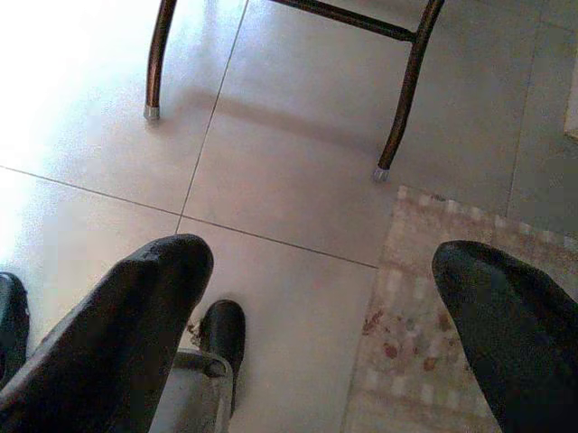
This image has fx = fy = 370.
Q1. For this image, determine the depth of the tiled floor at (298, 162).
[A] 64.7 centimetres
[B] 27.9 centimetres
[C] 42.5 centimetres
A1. A

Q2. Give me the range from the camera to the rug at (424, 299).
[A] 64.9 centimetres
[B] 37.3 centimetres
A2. A

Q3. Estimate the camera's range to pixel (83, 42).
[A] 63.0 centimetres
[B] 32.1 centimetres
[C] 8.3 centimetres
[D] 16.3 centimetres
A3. A

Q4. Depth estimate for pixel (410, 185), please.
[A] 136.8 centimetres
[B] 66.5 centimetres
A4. B

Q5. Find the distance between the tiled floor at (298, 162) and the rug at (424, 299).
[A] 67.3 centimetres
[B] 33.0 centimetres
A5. B

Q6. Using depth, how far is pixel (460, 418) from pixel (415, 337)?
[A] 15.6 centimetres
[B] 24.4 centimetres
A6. A

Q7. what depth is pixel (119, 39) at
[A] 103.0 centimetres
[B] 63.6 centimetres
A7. B

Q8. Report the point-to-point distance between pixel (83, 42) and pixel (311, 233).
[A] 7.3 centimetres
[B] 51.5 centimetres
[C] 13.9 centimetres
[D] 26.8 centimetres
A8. B

